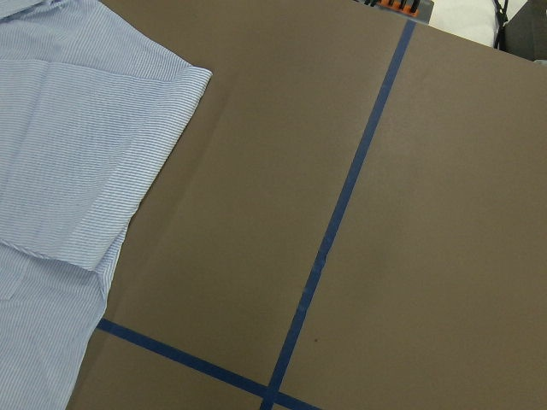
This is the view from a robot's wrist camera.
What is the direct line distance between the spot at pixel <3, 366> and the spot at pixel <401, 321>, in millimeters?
354
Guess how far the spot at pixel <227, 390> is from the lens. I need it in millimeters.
344
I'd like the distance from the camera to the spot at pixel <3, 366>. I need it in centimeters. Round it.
34
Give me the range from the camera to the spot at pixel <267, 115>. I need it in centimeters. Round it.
40
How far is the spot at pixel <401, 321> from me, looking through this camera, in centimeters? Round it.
36
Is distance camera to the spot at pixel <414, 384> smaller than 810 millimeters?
Yes
